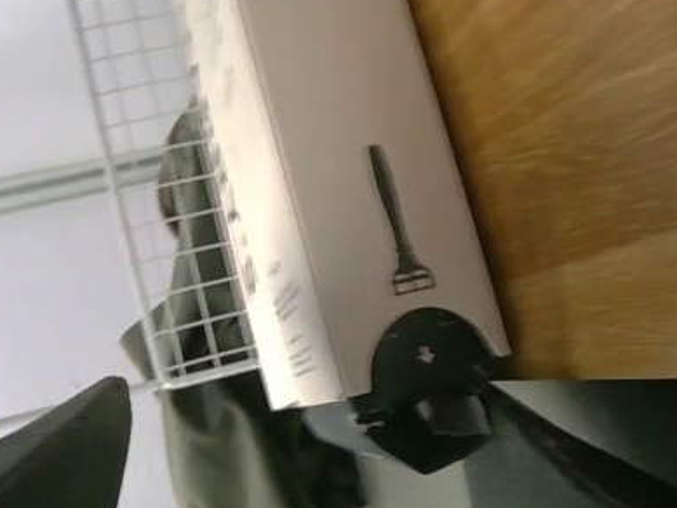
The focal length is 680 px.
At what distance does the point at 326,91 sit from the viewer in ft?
0.41

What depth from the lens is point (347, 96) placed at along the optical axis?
12.7 cm

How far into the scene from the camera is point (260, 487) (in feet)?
1.07

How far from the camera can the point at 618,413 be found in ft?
0.41

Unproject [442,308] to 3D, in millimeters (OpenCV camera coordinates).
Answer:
(18, 10, 120)

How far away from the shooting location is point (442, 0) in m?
0.12

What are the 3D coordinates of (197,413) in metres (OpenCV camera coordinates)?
(-0.067, 0.076, 0.320)

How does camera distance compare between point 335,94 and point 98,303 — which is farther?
point 98,303

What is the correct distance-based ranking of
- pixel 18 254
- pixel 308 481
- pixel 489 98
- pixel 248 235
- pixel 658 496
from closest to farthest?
pixel 658 496
pixel 489 98
pixel 248 235
pixel 308 481
pixel 18 254

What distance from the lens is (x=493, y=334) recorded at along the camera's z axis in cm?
12.1

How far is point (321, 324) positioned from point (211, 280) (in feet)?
0.67

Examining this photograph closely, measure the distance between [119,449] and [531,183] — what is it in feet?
0.31

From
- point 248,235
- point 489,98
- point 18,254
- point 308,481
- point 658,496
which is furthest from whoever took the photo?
point 18,254

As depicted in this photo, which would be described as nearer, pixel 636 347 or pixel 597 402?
pixel 636 347

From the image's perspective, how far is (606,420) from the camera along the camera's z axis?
0.420 ft

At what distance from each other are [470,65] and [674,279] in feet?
0.17

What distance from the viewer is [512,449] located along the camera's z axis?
0.363 ft

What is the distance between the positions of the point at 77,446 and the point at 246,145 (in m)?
0.07

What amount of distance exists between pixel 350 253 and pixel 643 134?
0.171ft

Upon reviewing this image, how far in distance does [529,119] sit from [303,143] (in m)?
0.04

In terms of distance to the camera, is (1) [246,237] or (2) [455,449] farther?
(1) [246,237]

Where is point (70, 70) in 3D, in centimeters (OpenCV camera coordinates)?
(-21.1, -14.4, 53.4)

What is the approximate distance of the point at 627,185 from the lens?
0.290ft
